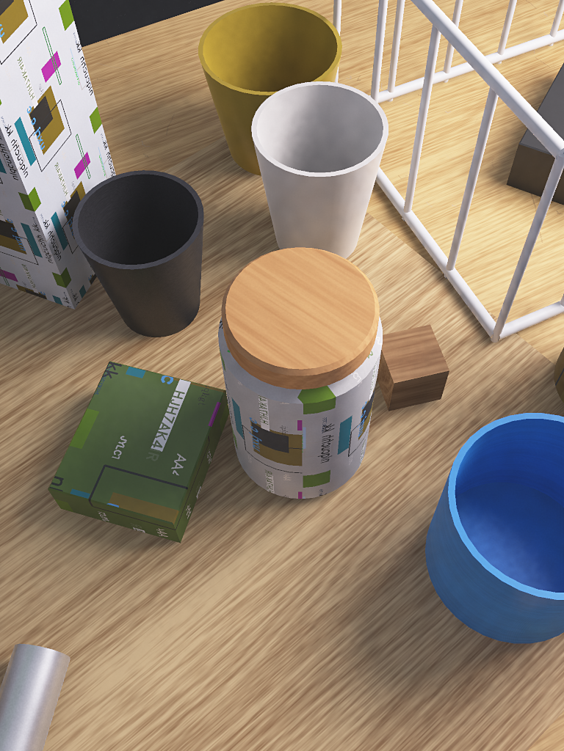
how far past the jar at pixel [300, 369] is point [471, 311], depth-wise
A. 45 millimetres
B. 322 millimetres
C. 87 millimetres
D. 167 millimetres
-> D.
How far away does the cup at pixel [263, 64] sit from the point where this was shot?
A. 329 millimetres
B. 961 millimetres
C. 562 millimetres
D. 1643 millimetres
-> C.
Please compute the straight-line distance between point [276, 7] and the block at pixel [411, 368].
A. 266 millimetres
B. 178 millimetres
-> A.
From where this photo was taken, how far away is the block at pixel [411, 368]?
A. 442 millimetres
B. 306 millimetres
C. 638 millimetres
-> A.
